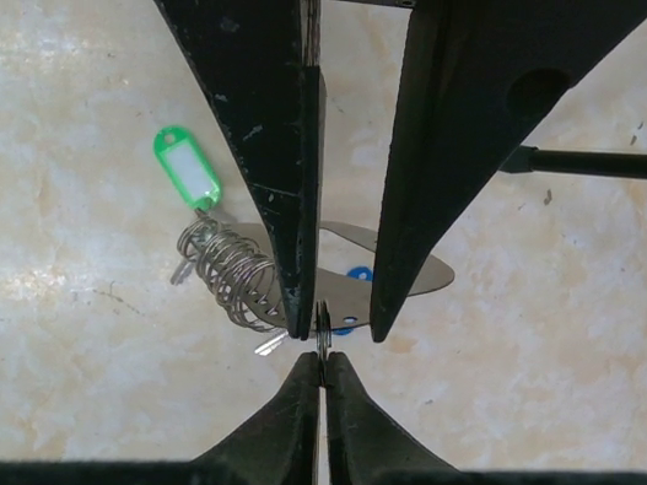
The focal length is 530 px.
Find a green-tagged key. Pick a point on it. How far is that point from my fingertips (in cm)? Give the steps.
Where the fingertips would meet: pixel (325, 362), depth ~ 14.9 cm
Green-tagged key: pixel (187, 168), depth ~ 29.8 cm
Ahead = object depth - fingertip depth = 29.8 - 14.9 = 14.9 cm
Right of the fingertips ~ -8.1 cm
Down from the fingertips ~ -8.8 cm
Total distance = sqrt(ahead**2 + right**2 + down**2) = sqrt(14.9**2 + (-8.1)**2 + (-8.8)**2) = 19.1 cm
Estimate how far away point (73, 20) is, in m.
0.261
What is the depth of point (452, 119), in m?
0.075
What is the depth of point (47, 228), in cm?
29.1
